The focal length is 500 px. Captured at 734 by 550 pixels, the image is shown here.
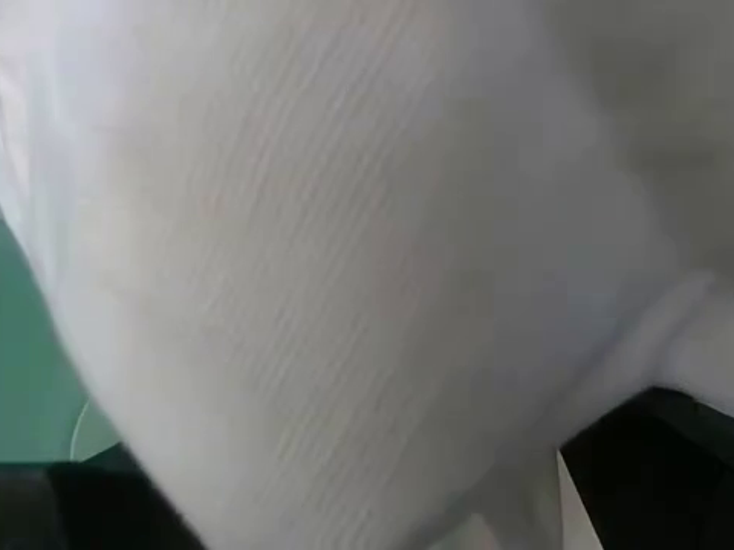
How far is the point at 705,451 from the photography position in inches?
2.34

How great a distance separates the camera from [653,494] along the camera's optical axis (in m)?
0.07

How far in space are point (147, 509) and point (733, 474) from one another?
0.06 meters

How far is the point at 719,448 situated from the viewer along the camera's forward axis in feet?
0.20

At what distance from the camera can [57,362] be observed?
0.23m

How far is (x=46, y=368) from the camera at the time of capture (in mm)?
232

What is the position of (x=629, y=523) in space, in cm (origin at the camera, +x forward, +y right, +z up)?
(7.4, 4.0, -3.8)

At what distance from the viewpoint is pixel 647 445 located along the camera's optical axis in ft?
0.23

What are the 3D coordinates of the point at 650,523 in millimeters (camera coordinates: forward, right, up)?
(70, 41, -36)

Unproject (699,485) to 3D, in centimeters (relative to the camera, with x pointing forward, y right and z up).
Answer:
(6.0, 4.2, -2.6)

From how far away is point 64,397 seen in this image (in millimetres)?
234

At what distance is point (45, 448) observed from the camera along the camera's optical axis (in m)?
0.24

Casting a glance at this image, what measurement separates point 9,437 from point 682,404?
11.19 inches

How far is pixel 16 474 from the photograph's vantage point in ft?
0.12
